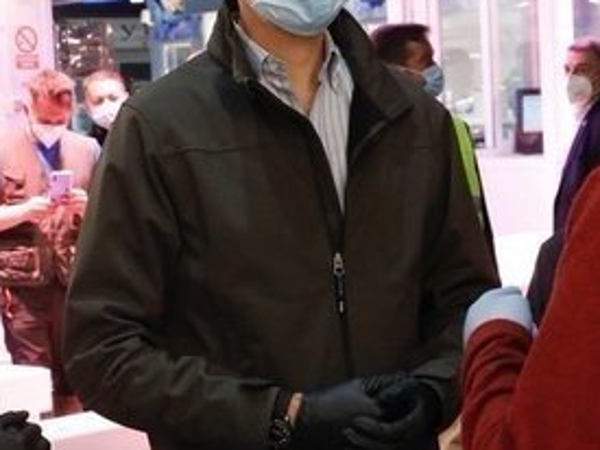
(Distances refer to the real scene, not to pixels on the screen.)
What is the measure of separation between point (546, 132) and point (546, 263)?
807 centimetres

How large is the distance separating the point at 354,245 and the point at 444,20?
8499mm

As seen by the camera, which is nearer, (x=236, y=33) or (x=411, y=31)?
(x=236, y=33)

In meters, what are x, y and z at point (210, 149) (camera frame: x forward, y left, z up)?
(2.29, 0.12, 0.10)

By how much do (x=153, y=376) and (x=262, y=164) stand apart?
1.09ft

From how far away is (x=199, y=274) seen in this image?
227cm

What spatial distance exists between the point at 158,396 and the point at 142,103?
0.42m

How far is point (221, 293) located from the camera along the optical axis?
2.27 meters

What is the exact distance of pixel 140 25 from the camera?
938 inches

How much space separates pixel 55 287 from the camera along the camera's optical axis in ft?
22.2

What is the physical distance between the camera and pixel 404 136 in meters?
2.40

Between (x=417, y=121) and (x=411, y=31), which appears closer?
(x=417, y=121)

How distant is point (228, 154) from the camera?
7.51ft

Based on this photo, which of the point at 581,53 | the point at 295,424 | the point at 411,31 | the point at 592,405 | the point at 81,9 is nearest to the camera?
the point at 592,405

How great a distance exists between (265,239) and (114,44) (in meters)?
21.3

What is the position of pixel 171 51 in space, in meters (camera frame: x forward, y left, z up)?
(19.75, 1.55, 2.09)

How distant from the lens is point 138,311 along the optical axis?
2247mm

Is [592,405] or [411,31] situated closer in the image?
[592,405]

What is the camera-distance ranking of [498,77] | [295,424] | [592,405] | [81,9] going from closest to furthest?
[592,405]
[295,424]
[498,77]
[81,9]

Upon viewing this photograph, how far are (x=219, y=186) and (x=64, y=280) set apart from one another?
14.9 ft

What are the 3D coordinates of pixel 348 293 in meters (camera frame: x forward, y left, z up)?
(2.30, -0.07, -0.10)

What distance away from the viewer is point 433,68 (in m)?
6.10

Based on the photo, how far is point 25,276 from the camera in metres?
6.73
